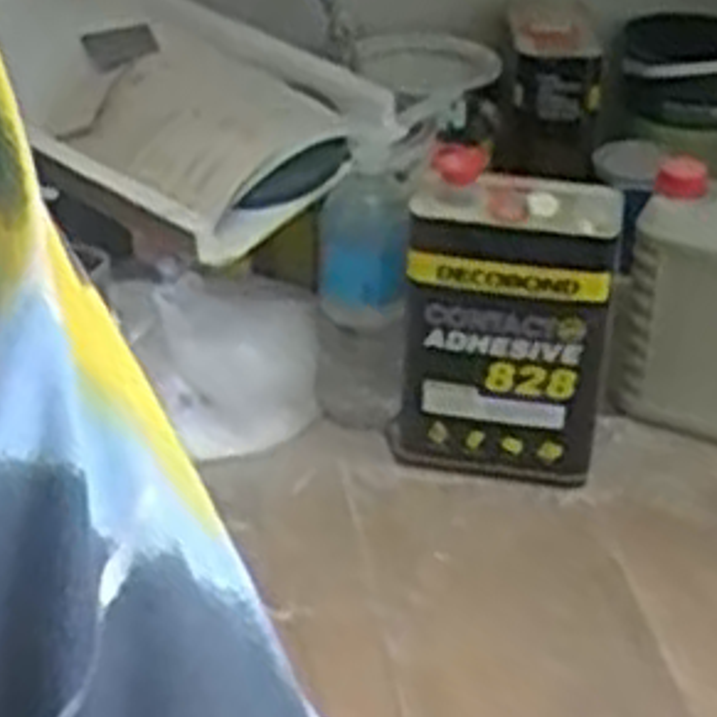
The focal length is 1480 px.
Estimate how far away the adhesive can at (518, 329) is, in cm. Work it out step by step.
Edges: (521, 176), (487, 476)
True span ≈ 24.8 cm
Span in pixels = √((521 − 487)² + (476 − 176)²) = 302 px
Depth = focal length × true span / span in pixels = 1480 × 24.8 / 302 = 121.5 cm
